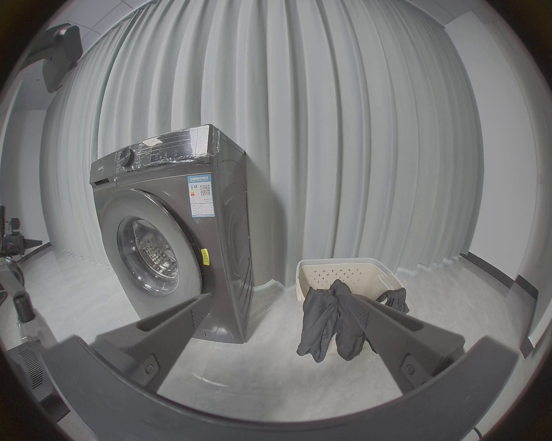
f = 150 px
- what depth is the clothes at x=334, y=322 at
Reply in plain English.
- From the lens, the clothes at x=334, y=322 is about 358 millimetres away.
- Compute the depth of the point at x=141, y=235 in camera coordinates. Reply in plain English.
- From the viewpoint of this photo, the point at x=141, y=235 is 481 millimetres away.
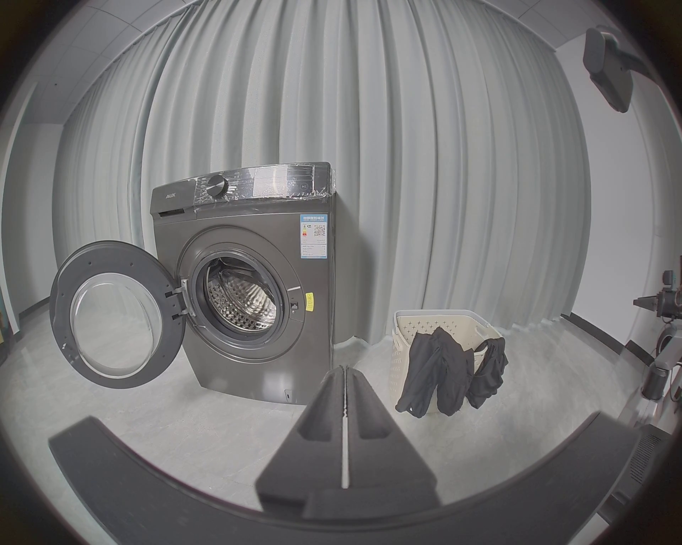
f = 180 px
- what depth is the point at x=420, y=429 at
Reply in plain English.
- From the lens, the point at x=420, y=429 is about 519 millimetres away.
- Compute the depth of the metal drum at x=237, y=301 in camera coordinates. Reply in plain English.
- From the viewpoint of this photo, the metal drum at x=237, y=301 is 675 millimetres away.
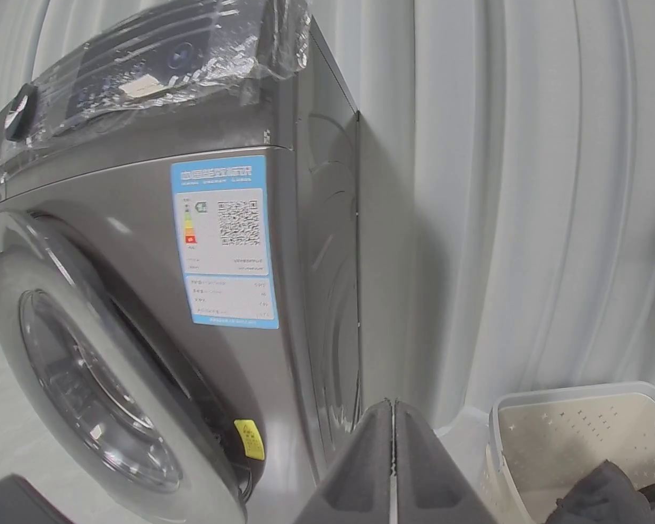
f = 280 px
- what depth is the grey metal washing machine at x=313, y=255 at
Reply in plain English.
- From the lens, the grey metal washing machine at x=313, y=255 is about 234 millimetres away.
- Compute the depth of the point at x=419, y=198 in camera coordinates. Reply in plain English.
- From the viewpoint of this photo, the point at x=419, y=198 is 593 millimetres away.
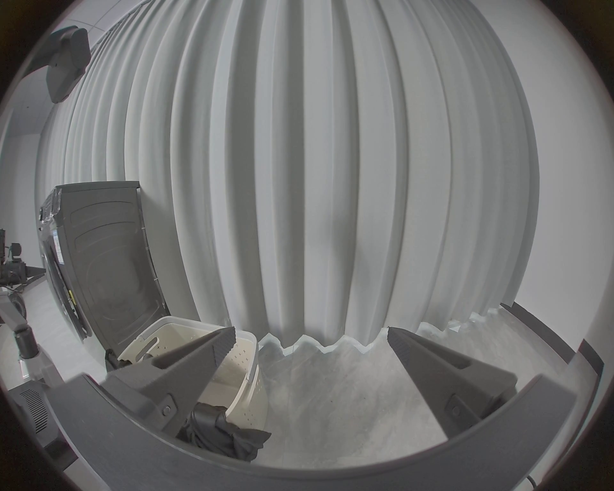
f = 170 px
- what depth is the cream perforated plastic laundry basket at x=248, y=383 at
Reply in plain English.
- From the lens, the cream perforated plastic laundry basket at x=248, y=383 is about 276 millimetres away.
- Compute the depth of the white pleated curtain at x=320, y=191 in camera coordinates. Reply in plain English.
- From the viewpoint of this photo, the white pleated curtain at x=320, y=191 is 573 millimetres away.
